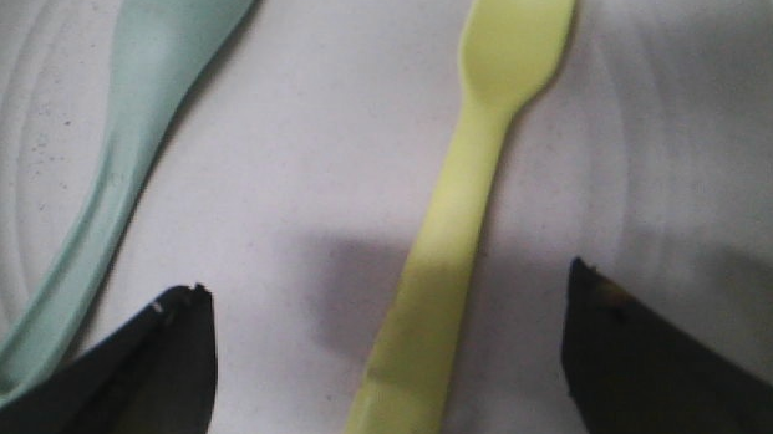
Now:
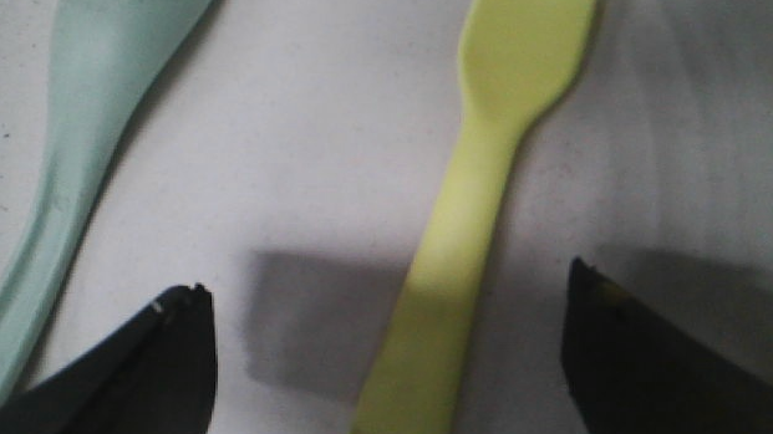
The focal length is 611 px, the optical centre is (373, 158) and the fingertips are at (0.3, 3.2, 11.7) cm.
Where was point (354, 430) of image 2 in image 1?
[370, 370]
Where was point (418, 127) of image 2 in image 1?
[424, 114]
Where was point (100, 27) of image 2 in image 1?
[156, 28]
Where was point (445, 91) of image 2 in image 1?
[447, 83]
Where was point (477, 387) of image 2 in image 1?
[474, 336]
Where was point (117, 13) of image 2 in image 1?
[171, 16]
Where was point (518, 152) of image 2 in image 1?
[508, 134]
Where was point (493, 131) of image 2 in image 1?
[487, 116]
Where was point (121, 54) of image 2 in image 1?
[173, 51]
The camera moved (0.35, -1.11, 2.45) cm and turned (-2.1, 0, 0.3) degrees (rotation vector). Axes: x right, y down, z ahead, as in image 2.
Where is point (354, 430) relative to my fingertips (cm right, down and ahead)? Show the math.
Same point in image 1: (370, 370)
Lens distortion: small
With the camera's turn undone = (370, 370) rotated by (2.1, 0, -0.3) degrees = (371, 345)
Shift in y = 345 - 430 = -85 px
Pixels from centre = 345 - 158 = 187 px
Depth = (focal length · move down - pixels from centre · move ahead) / shift = (611 · (-1.11) - 187 · 2.45) / (-85) = (-678.21 - 458.15) / (-85) = -1136.36 / (-85) = 13.4 cm
Right of the camera = (x - centre x) · depth / focal length = (354 - 373) · 13.4 / 611 = -0.4 cm
Down from the camera = (y - centre y) · depth / focal length = (430 - 158) · 13.4 / 611 = 6.0 cm
From the fingertips = (right, down, depth) - fingertips = (-0.4, 6.0, 13.4) - (0.3, 3.2, 11.7) = (-0.7, 2.8, 1.7) cm
Would the fingertips close on that exact spot? no
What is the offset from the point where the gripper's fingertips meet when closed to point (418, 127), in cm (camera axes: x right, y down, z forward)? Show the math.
Same point in image 1: (424, 114)
Lens distortion: small
With the camera's turn undone = (424, 114) rotated by (2.1, 0, -0.3) degrees = (424, 91)
Shift in y = 91 - 127 = -36 px
Pixels from centre = 91 - 158 = -67 px
Depth = (focal length · move down - pixels from centre · move ahead) / shift = (611 · (-1.11) - (-67) · 2.45) / (-36) = (-678.21 - (-164.15)) / (-36) = -514.06 / (-36) = 14.3 cm
Right of the camera = (x - centre x) · depth / focal length = (418 - 373) · 14.3 / 611 = 1.1 cm
Down from the camera = (y - centre y) · depth / focal length = (127 - 158) · 14.3 / 611 = -0.7 cm
From the fingertips = (right, down, depth) - fingertips = (1.1, -0.7, 14.3) - (0.3, 3.2, 11.7) = (0.8, -3.9, 2.6) cm
Would the fingertips close on that exact spot? no
